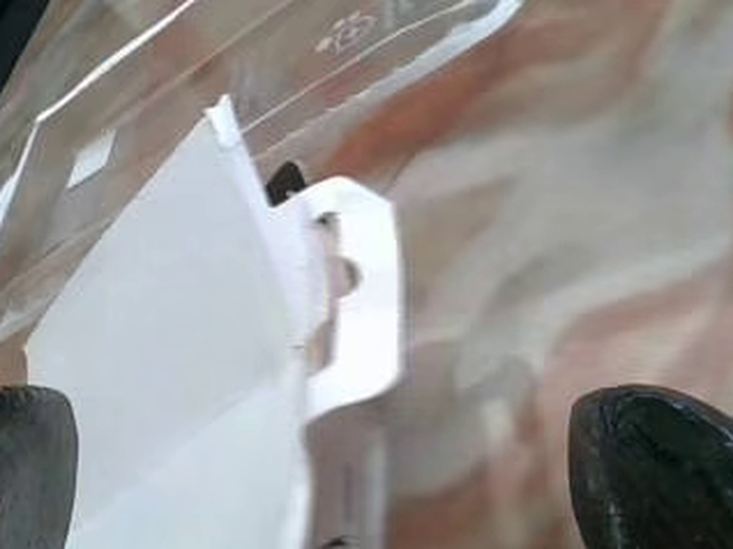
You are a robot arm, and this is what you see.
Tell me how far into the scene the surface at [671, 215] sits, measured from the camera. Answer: ~0.159 m.
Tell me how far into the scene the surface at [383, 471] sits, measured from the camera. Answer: ~0.158 m.
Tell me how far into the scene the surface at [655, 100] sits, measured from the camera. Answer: ~0.180 m.
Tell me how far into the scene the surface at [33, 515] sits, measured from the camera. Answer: ~0.082 m.
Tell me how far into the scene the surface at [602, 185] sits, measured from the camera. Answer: ~0.174 m.
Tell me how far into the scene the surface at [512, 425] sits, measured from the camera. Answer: ~0.149 m.
